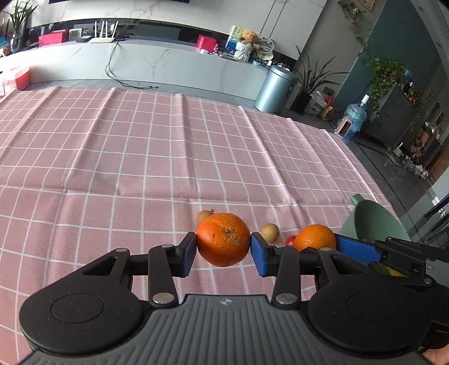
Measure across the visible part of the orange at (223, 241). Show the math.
True size ≈ 3.9 cm
Edges: (223, 212), (223, 267)
Apparent size = 267 − 212 = 55 px
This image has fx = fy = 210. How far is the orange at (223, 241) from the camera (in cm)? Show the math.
Depth = focal length × true size / apparent size = 210 × 3.9 / 55 = 14.9 cm
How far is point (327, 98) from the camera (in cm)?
210.4
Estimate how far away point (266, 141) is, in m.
0.469
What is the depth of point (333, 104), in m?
2.275
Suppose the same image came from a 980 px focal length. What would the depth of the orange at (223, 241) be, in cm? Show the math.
Depth = focal length × true size / apparent size = 980 × 3.9 / 55 = 69.5 cm
